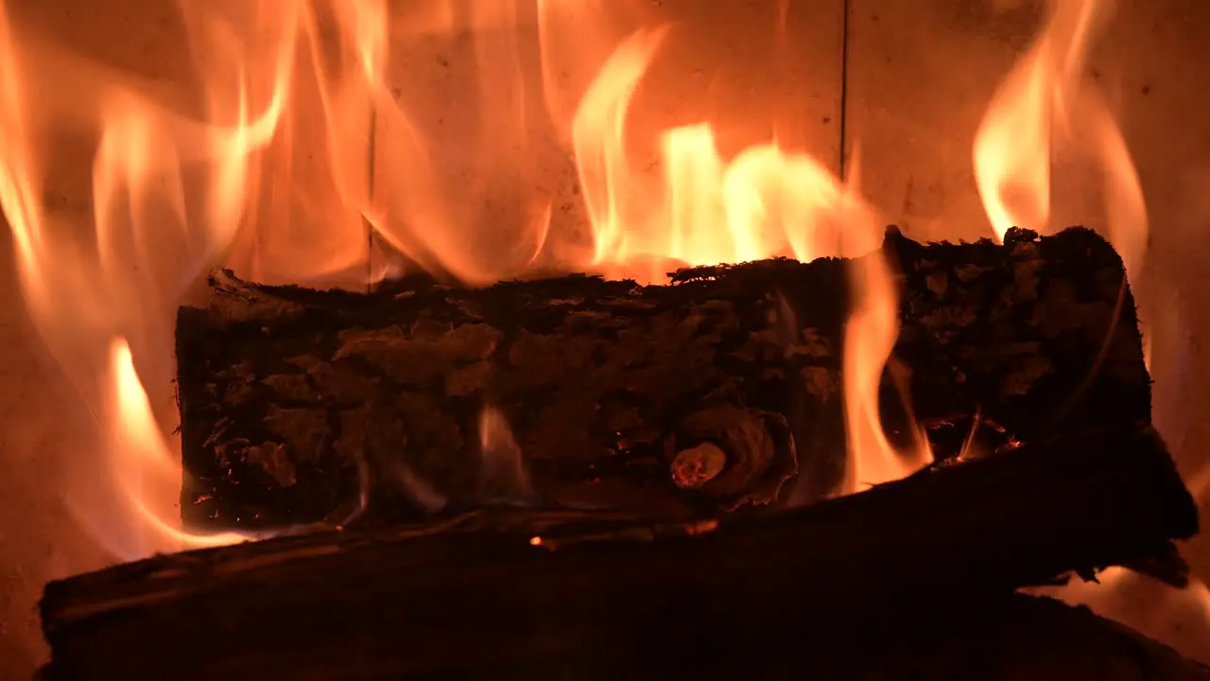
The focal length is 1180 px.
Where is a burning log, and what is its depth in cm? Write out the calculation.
Location: (668, 587)
Endpoints: (50, 630), (1193, 529)
Apparent size = sqrt((1193 - 50)^2 + (630 - 529)^2) = 1147 px
True size: about 35.0 cm
Distance from the camera = focal length * true size / apparent size = 1180 * 35.0 / 1147 = 36.0 cm
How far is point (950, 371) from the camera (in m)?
0.41
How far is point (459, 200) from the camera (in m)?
0.53
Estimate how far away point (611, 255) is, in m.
0.52
